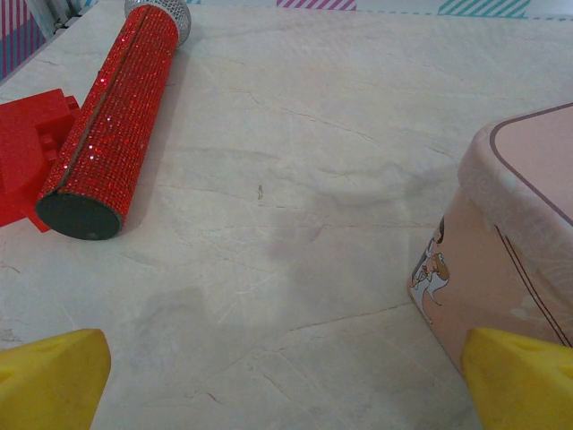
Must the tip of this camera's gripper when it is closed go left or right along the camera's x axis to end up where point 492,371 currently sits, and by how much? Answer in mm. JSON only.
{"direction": "right", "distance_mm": 48}

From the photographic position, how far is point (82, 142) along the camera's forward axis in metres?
0.170

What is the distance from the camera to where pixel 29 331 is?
0.498 ft

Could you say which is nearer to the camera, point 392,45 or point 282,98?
point 282,98

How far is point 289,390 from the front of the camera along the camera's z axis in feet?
0.449

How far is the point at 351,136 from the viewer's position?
232 mm

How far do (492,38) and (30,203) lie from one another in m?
0.386

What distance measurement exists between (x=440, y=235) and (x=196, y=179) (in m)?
0.138

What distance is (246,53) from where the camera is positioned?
0.304 meters

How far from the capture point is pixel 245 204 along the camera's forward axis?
0.196 metres

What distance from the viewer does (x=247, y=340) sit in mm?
149

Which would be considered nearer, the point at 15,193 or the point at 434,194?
the point at 15,193

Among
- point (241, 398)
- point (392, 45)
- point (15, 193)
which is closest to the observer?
point (241, 398)

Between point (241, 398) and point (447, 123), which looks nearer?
point (241, 398)

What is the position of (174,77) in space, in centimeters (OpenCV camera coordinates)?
(-8.6, -11.1, 28.0)

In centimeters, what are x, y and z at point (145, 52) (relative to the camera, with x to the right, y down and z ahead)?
(-8.9, -10.8, 22.9)

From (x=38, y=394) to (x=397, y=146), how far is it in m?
0.215

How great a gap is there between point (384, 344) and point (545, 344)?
0.075m

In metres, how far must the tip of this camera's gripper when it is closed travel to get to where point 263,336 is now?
0.060

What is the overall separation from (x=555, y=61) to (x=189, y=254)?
0.336m

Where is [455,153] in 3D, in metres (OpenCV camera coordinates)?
(0.110, -0.040, 0.222)

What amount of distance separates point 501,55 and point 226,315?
1.040 feet

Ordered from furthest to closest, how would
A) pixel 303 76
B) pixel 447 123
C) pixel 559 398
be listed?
pixel 303 76 > pixel 447 123 > pixel 559 398

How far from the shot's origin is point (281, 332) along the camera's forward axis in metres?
0.151

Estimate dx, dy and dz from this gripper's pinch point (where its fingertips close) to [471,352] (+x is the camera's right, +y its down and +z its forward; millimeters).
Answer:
(48, 0, -4)

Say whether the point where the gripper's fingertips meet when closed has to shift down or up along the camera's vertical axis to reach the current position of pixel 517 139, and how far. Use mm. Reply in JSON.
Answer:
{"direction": "up", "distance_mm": 57}

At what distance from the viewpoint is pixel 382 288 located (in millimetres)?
164
